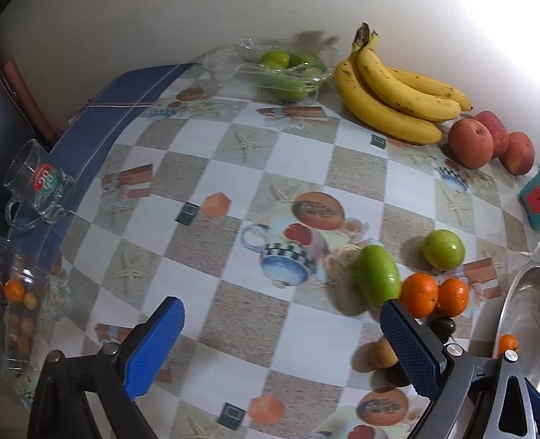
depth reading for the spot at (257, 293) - 19.8 centimetres
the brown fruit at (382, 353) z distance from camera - 14.9 centimetres
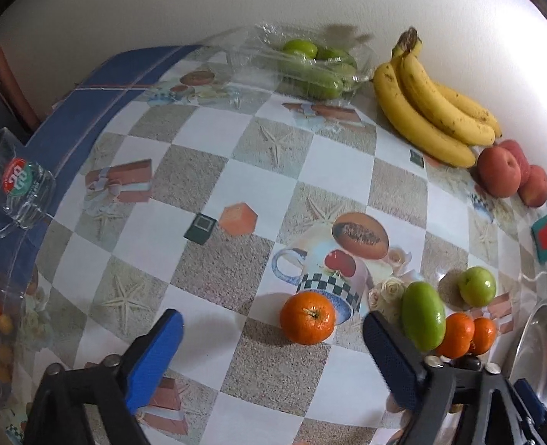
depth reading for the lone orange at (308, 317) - 13.6 centimetres
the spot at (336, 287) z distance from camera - 17.3 centimetres
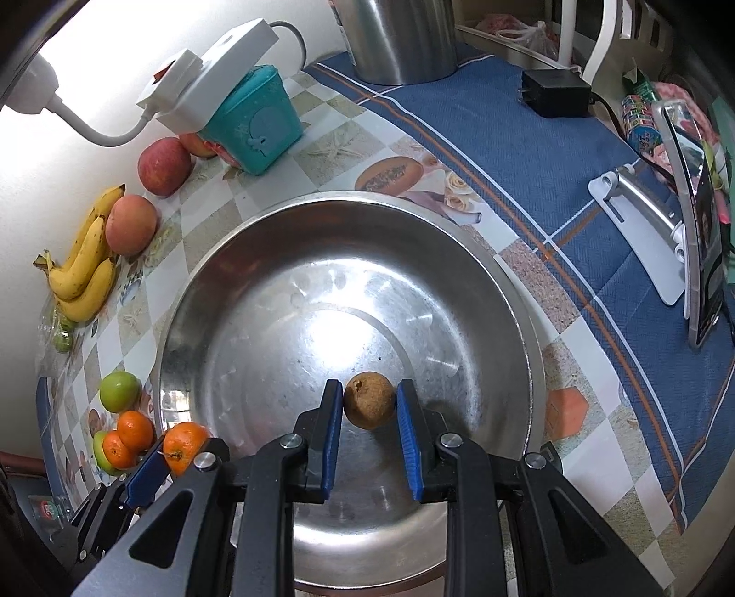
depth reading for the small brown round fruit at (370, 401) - 12.0 centimetres
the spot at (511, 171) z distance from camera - 16.8 centimetres
